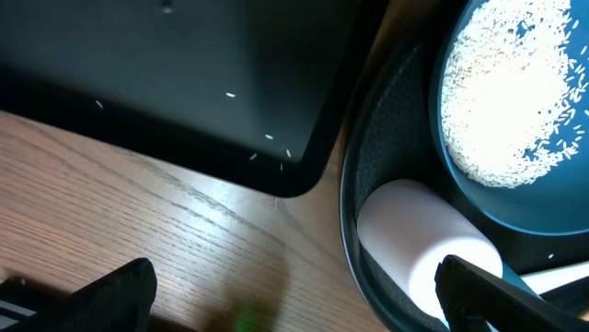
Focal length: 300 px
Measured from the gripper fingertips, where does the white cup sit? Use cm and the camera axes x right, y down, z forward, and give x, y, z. (7.4, 0.6, 9.0)
